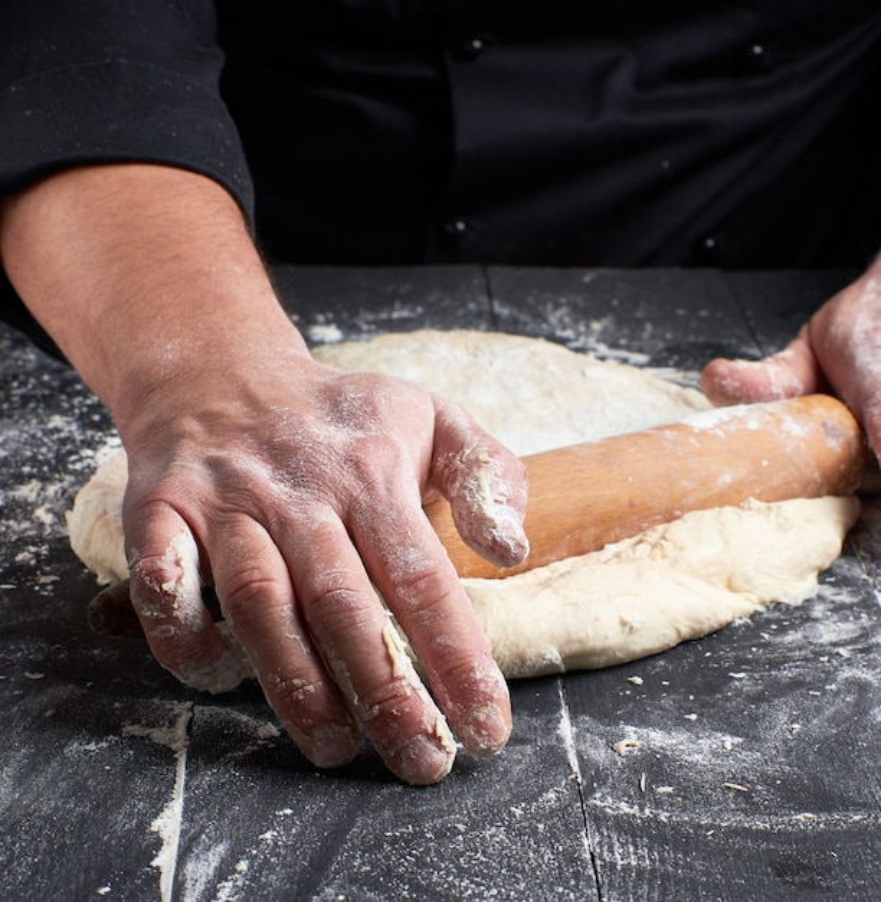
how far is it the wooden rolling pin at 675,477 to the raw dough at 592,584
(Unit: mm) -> Straight line: 74 millimeters.
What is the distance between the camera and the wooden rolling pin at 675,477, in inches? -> 31 inches from the camera.
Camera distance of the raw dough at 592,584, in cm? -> Its depth is about 76 centimeters.
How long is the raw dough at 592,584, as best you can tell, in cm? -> 33 centimeters or so.
